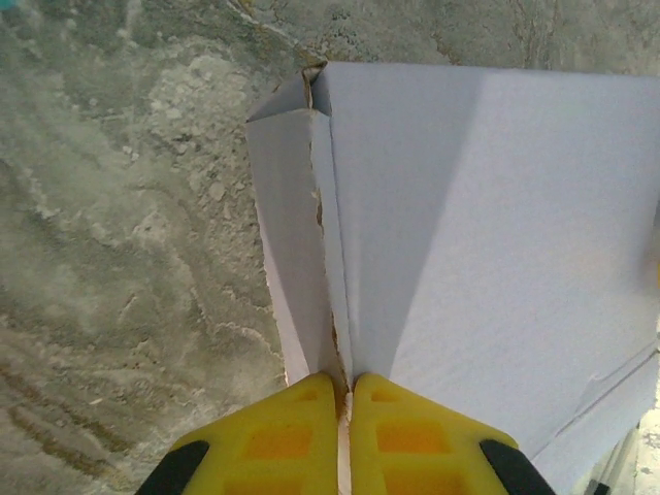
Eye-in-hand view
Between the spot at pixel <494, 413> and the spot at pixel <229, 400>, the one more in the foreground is the spot at pixel <229, 400>.
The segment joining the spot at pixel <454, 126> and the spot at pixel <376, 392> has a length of 6.4 cm.
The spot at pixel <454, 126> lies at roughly 9.7 cm from the camera.
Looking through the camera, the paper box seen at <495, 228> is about 11.7 cm away.
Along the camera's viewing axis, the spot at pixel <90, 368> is 8.1 cm out.
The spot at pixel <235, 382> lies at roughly 10.5 cm from the camera.
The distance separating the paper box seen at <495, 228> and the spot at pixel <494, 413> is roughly 7.2 cm.
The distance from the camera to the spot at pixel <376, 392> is 8.1 cm.
